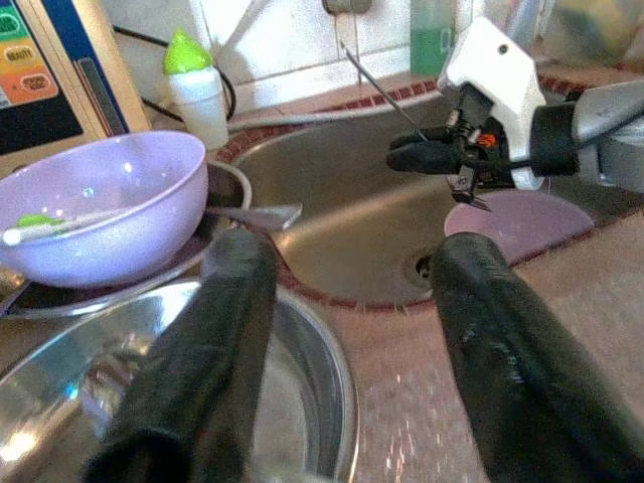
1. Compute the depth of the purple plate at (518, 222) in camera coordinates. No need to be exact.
43 centimetres.
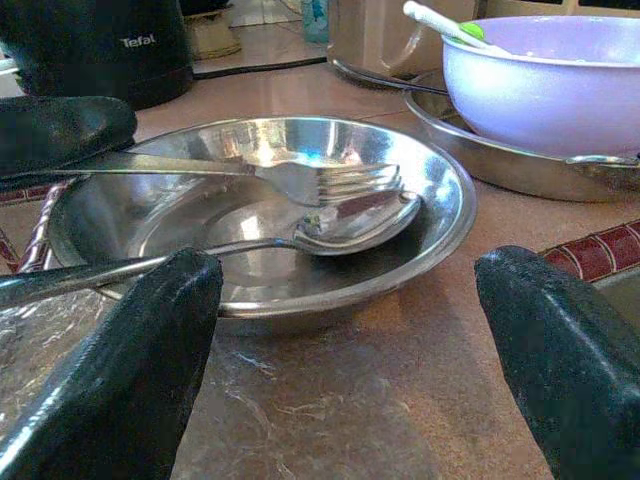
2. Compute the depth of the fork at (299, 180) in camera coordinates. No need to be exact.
20 centimetres.
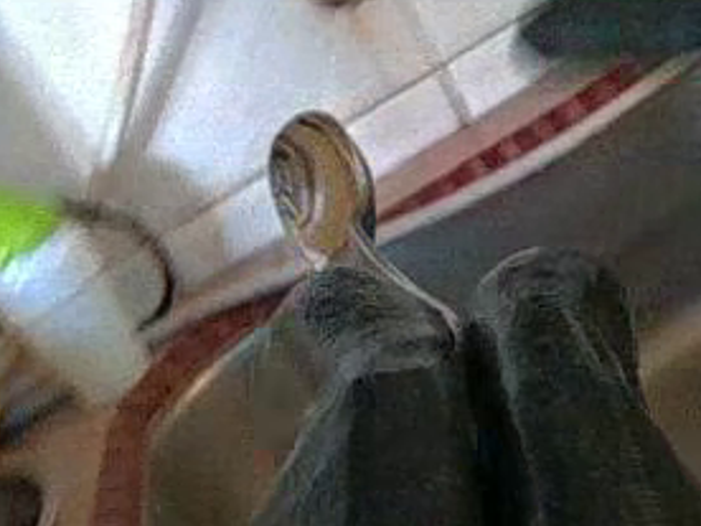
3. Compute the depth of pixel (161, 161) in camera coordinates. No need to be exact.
56 centimetres.
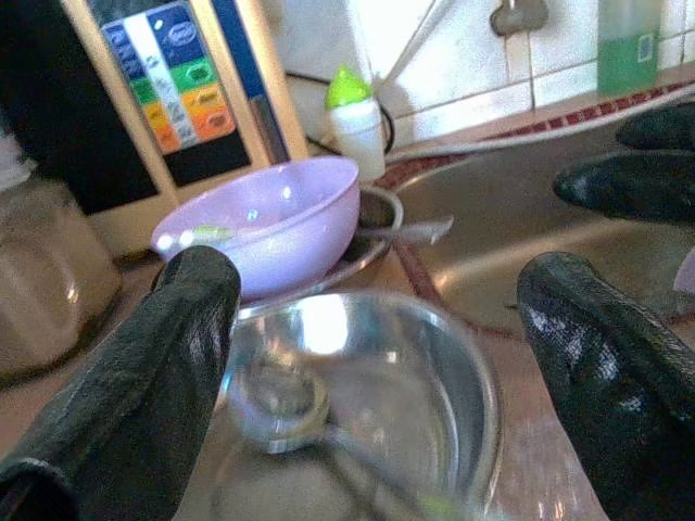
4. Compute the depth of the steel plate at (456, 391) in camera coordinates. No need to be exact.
17 centimetres.
